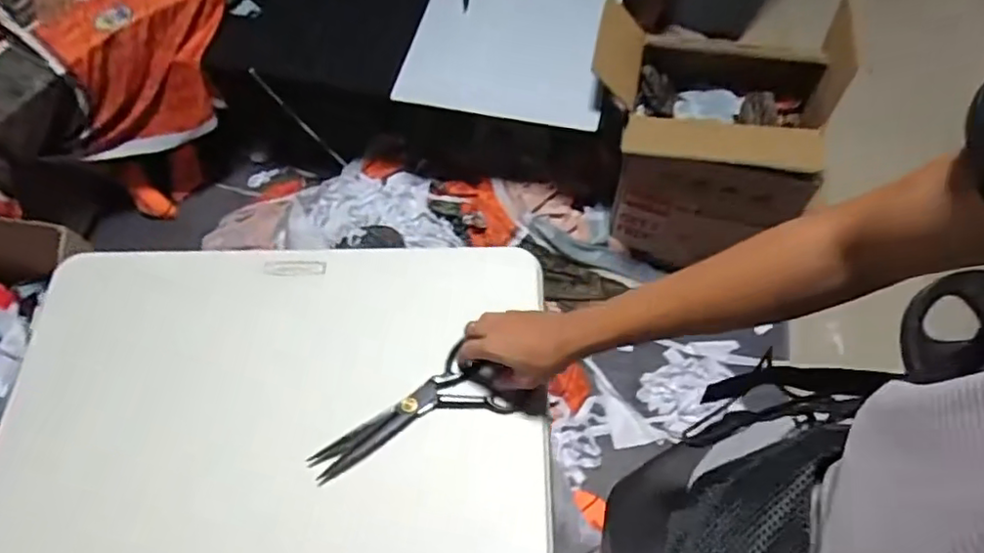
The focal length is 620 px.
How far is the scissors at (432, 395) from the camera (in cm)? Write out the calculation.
Opposite edges: (307, 465), (533, 390)
Physical size across the view ≈ 25.5 cm
Size in pixels = sqrt((533 - 307)^2 + (465 - 390)^2) = 238 px
Depth = focal length * physical size / size in pixels = 620 * 25.5 / 238 = 66.4 cm
